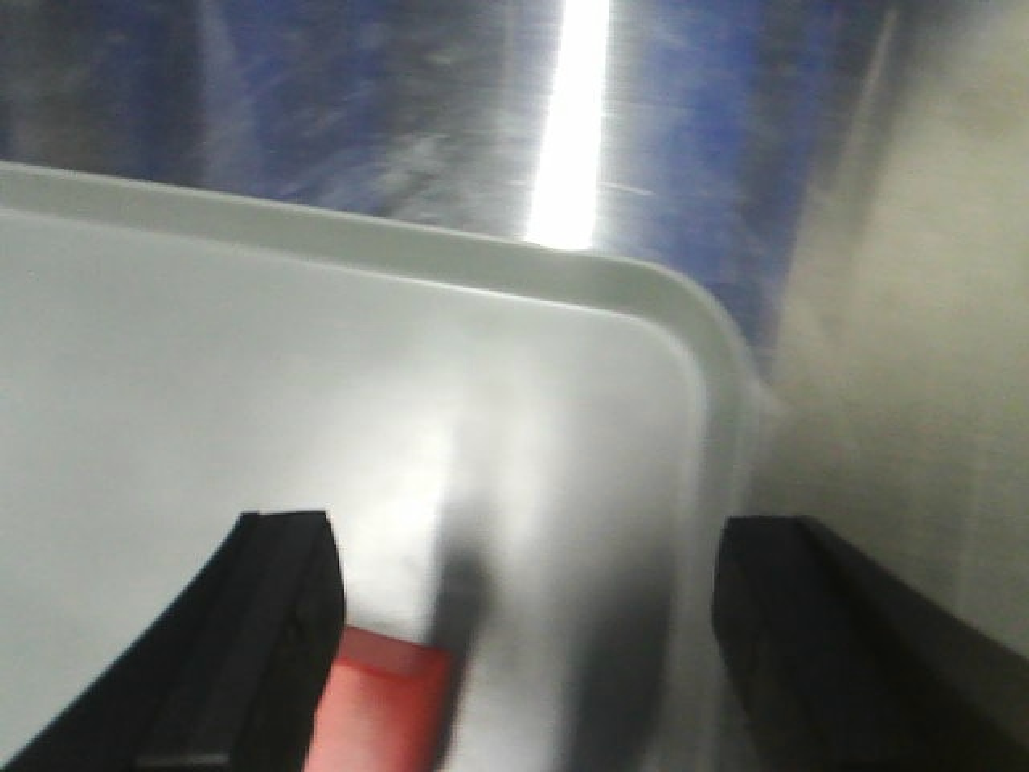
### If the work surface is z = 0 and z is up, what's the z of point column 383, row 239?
19 millimeters

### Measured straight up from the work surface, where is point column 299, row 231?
17 millimeters

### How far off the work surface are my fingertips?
80 millimeters

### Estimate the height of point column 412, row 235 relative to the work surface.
22 millimeters

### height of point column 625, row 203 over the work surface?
0 millimeters

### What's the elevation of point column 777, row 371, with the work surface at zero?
0 millimeters

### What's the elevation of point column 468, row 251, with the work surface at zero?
20 millimeters

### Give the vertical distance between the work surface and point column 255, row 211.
21 millimeters

